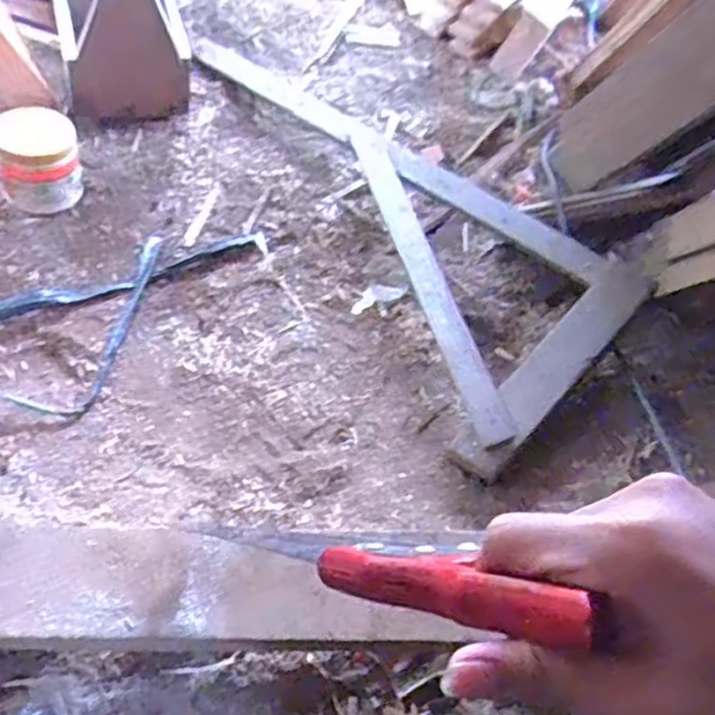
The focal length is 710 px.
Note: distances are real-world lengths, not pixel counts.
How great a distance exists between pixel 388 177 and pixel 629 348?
0.384 metres

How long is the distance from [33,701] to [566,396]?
0.602m

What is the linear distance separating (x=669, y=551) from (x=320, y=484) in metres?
0.568

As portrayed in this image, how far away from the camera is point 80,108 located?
3.368 ft

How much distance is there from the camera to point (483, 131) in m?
1.120

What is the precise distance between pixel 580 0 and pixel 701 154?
0.578 metres

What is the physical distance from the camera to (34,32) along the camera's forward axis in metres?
1.105

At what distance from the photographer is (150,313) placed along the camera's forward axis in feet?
2.849

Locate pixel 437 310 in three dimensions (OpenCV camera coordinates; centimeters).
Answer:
(9.4, -5.5, 84.5)

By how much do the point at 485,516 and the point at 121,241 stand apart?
0.576 meters

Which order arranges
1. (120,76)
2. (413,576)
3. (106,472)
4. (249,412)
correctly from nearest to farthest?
(413,576) < (106,472) < (249,412) < (120,76)

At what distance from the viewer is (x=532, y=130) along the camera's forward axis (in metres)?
1.129

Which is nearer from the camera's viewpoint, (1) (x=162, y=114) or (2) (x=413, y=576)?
(2) (x=413, y=576)

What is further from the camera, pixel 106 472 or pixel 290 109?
pixel 290 109

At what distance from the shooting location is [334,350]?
2.874 feet

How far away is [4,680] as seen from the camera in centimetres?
56.4

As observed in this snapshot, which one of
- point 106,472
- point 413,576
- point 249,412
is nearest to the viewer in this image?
point 413,576

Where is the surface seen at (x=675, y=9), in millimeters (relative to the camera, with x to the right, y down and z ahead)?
(412, -451, 957)

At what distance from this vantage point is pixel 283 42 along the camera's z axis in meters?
1.217

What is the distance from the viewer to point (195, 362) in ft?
2.743

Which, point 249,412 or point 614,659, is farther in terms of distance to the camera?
point 249,412

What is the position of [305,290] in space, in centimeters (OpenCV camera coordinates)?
(-6.8, -8.8, 93.2)

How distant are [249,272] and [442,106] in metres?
0.468
